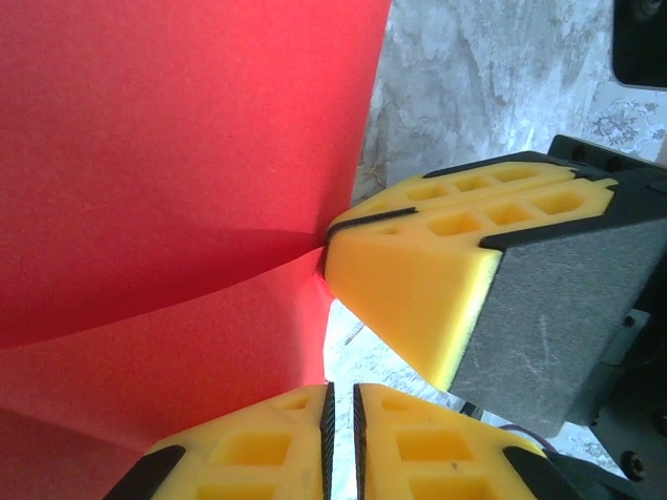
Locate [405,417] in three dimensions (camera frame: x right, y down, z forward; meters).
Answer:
(0.013, 0.030, 0.072)

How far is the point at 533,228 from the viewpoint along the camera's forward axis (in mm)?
81

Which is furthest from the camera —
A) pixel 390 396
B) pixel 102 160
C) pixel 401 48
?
pixel 401 48

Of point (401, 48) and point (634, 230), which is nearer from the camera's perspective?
point (634, 230)

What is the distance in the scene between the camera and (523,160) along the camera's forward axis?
0.381 feet

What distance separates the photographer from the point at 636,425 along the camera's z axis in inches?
3.77

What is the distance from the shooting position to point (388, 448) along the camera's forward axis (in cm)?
6.3

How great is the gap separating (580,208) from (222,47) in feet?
0.247

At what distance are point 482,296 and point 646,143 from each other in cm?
53.4

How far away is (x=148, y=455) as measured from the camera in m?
0.062

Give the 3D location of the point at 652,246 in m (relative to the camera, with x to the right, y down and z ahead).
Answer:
(0.061, -0.001, 0.077)

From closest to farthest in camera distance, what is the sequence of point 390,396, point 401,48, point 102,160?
point 102,160 → point 390,396 → point 401,48

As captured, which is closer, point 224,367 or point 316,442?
point 316,442

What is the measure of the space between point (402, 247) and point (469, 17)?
95 millimetres

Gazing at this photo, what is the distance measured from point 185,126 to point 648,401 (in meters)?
0.115

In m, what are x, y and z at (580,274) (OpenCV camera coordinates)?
(0.048, 0.005, 0.079)

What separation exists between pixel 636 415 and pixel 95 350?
0.116 metres

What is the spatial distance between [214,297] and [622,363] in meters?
0.096

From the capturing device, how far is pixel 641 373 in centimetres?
9.7

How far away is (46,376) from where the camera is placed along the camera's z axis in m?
0.058

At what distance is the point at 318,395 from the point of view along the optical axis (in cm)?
8.1

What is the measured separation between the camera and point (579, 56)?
31.5cm

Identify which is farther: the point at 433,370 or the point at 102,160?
the point at 433,370
